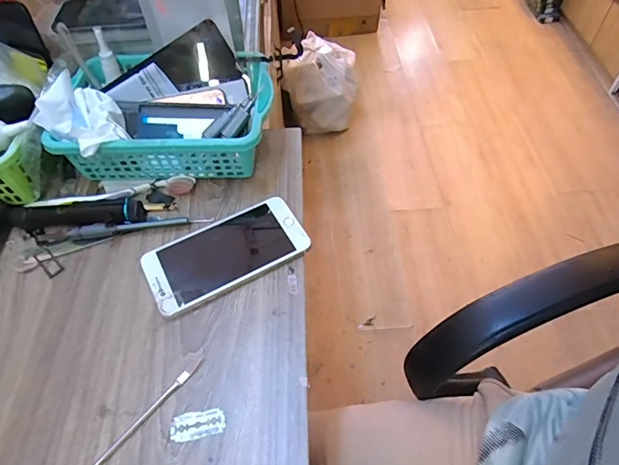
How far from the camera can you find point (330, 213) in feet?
4.503

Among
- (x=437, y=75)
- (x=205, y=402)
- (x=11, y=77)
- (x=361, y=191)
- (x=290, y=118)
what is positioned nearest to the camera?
(x=205, y=402)

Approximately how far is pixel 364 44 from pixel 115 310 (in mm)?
1788

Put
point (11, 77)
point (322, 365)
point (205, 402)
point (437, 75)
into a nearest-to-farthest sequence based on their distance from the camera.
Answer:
point (205, 402), point (11, 77), point (322, 365), point (437, 75)

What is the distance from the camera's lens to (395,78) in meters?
1.790

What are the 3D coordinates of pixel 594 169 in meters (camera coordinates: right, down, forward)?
(0.963, -0.212, 1.433)

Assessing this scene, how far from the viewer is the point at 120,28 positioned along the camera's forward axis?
51.3cm

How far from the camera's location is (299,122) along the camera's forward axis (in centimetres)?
158.4

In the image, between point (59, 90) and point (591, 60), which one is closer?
point (59, 90)

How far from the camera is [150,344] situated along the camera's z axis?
14.63 inches

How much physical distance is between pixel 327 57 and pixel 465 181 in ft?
2.121

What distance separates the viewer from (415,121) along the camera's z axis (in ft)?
5.361

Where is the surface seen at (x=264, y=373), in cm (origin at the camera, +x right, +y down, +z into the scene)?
(-3.7, 11.7, 35.5)

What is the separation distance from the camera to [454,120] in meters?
1.645

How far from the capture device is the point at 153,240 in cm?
43.3

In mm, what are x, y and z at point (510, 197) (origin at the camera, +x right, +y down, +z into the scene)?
(658, -115, 1390)

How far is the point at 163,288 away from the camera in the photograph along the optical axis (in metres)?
0.393

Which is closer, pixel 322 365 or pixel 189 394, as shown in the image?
pixel 189 394

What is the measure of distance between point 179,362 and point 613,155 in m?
1.651

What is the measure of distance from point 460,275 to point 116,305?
104.5 cm

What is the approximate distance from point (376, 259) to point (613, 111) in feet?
3.682

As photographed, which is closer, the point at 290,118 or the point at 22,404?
the point at 22,404

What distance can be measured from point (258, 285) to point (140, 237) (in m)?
0.138
